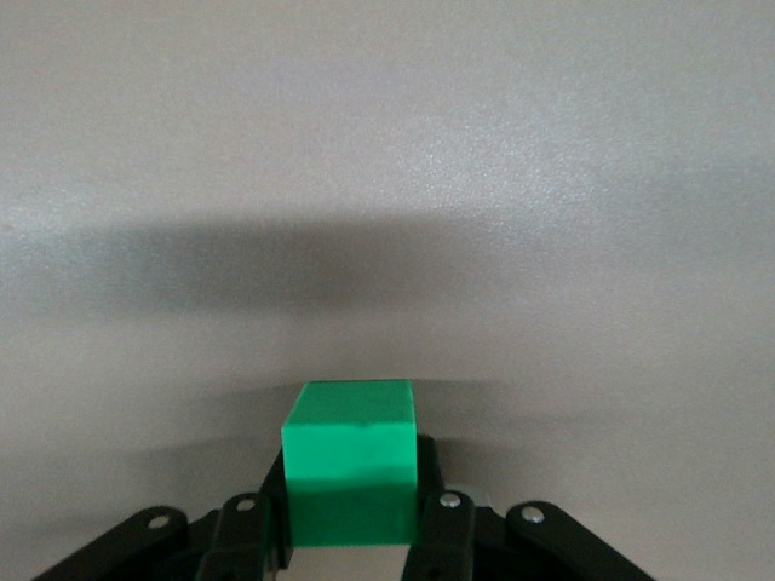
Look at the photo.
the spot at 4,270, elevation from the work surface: 0.0cm
